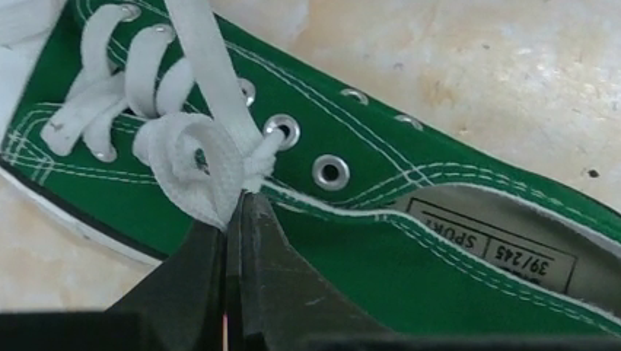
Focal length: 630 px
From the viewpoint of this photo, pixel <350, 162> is 16.1 centimetres away.
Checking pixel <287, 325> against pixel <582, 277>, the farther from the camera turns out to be pixel <582, 277>.
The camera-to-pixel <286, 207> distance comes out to 16.0 centimetres.
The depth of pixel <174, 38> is 18.2 centimetres.
